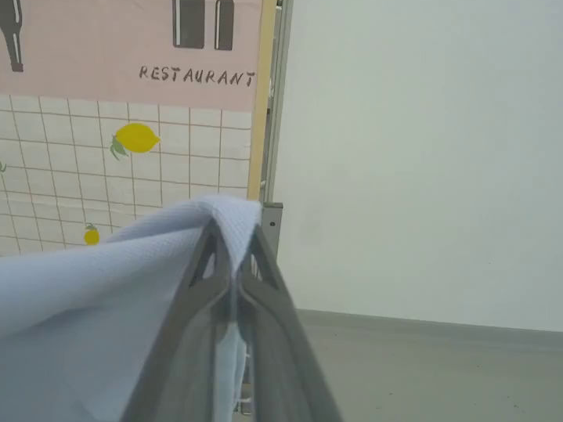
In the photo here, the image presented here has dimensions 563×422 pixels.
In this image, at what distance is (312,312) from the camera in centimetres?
102.2

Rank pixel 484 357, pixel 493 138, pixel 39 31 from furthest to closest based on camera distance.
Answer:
pixel 484 357 → pixel 493 138 → pixel 39 31

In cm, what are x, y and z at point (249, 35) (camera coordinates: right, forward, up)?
(-4.4, 53.6, 24.9)

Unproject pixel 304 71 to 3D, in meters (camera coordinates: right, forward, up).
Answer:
(0.045, 0.735, 0.263)

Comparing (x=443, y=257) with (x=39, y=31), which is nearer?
(x=39, y=31)

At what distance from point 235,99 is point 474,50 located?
0.45m

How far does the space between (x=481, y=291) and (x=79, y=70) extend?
38.51 inches

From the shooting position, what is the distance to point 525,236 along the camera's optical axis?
919mm

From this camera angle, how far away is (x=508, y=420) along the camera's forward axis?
902 mm

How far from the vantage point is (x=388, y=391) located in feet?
3.03

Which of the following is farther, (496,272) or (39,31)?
(496,272)

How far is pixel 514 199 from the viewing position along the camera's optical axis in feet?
2.87

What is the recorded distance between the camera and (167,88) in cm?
56.4

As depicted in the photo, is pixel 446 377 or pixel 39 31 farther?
pixel 446 377

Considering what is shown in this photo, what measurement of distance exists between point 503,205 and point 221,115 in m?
0.64

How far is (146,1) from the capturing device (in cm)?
50.8

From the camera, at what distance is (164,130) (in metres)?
0.59

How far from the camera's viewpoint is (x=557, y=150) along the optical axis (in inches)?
32.50

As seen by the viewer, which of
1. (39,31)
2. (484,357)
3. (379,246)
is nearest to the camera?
(39,31)

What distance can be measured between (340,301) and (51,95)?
0.79m

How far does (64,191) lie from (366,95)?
1.930 ft

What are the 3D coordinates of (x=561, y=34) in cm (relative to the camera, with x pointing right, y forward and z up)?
(48.4, 72.1, 30.7)

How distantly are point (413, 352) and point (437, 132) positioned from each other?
0.55 metres
